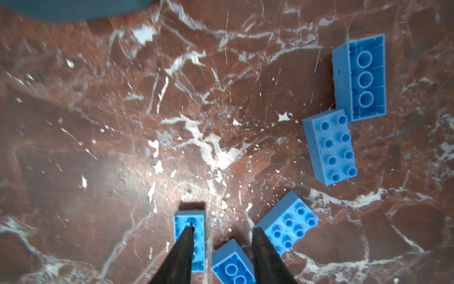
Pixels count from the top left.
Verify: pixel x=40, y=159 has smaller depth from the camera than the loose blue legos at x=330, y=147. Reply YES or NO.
NO
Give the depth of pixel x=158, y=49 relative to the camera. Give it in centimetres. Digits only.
15.5
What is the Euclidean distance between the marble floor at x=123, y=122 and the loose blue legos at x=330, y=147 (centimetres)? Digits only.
20.4
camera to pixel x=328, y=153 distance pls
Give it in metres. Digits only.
0.154
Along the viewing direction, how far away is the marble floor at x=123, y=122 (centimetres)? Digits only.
16.5
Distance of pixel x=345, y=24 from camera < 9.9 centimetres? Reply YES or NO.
NO
